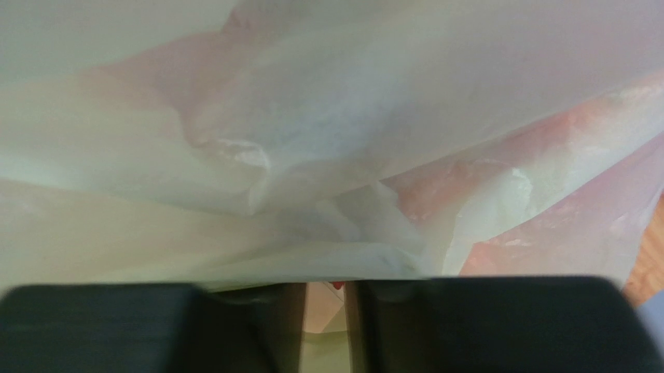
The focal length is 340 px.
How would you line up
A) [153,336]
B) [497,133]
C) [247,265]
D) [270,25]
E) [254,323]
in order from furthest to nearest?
[497,133], [270,25], [247,265], [254,323], [153,336]

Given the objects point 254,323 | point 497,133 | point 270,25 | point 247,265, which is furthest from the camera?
point 497,133

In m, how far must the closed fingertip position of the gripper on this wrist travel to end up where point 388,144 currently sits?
0.054

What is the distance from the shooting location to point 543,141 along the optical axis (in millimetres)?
205

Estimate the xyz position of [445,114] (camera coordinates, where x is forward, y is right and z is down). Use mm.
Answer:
(176, 62, -37)

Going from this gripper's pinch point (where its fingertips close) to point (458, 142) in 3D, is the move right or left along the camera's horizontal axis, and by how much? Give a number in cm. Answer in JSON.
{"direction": "right", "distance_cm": 7.4}

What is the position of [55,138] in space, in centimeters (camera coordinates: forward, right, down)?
(15.6, -12.9, -2.2)

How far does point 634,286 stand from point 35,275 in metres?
0.444

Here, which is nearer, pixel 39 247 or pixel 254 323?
pixel 254 323

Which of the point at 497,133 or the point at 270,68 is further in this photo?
the point at 497,133

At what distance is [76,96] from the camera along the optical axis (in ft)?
0.502

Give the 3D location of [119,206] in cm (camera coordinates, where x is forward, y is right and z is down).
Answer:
(17.1, -10.7, 1.1)

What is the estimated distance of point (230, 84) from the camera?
0.522ft

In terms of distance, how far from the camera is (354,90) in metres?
0.160

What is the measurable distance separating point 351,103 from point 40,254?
0.590 feet

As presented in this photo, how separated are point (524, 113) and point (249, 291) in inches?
7.26

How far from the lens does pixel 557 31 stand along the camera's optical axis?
17.4cm

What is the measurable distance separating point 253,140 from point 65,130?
8.8cm

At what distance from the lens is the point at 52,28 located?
144 mm

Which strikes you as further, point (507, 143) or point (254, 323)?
point (507, 143)

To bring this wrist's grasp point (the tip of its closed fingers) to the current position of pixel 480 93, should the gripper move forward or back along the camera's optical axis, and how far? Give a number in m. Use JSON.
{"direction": "forward", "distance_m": 0.027}

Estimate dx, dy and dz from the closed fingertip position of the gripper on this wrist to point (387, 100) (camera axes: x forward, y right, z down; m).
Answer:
(0.015, 0.030, -0.059)

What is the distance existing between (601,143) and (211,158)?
0.770ft

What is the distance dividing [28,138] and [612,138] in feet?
1.063

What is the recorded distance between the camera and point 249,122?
162mm

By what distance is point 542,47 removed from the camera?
6.90 inches

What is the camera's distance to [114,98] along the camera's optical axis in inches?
6.14
